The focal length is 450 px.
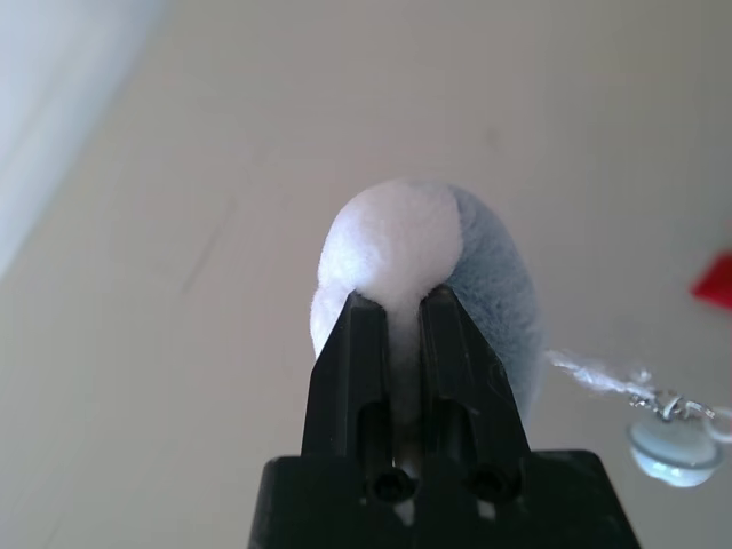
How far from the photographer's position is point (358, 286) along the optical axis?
12.5cm

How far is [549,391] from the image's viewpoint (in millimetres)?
191

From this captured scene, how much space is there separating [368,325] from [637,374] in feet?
0.416

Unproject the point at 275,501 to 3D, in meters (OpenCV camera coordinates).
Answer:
(-0.012, 0.030, 0.060)

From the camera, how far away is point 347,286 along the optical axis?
129 millimetres

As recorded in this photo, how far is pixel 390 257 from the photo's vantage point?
0.409ft

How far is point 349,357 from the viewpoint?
0.307ft

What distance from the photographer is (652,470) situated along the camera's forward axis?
159 millimetres

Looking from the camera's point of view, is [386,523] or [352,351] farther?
[352,351]

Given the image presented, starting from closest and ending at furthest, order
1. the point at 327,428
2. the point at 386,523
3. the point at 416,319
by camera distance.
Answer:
the point at 386,523, the point at 327,428, the point at 416,319

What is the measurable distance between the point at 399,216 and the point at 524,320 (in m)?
0.046

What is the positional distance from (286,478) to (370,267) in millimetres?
71

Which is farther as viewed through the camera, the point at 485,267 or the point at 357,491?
the point at 485,267

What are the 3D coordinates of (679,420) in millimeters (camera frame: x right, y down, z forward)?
(111, 51, 159)

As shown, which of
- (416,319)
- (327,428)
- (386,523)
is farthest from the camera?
(416,319)

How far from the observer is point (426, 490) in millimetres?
61

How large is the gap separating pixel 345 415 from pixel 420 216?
70 millimetres

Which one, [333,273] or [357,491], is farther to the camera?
[333,273]

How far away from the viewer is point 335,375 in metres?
0.092

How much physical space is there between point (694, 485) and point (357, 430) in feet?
0.458

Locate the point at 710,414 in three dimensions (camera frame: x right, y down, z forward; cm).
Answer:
(11.6, 4.6, 15.1)

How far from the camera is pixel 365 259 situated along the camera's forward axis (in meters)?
0.128

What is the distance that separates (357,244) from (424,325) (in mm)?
38
